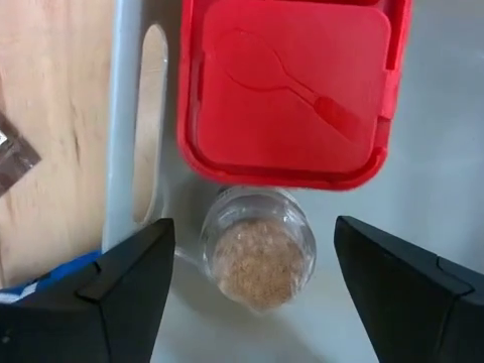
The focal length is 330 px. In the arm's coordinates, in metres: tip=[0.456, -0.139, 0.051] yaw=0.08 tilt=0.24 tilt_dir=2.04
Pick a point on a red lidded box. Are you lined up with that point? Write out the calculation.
Red lidded box: pixel (288, 86)
Spot straight below the gripper: (263, 234)
Error right in the picture ≈ 0.004 m
Error up in the picture ≈ 0.043 m
Picture right, in the arm's axes = (cos(yaw), sin(yaw)) = (cos(0.08), sin(0.08)) = (0.997, 0.080)
Picture up, in the arm's axes = (-sin(yaw), cos(yaw)) = (-0.080, 0.997)
Move = error right · picture right + error up · picture up = 0.004 · (0.997, 0.080) + 0.043 · (-0.080, 0.997) = (0.001, 0.043) m
Target = tip + move = (0.456, -0.139) + (0.001, 0.043) = (0.457, -0.096) m
Length of the move = √(0.001² + 0.043²) = 0.043 m
Lined up (within 0.02 m)? 0.043 ≥ 0.02, so no
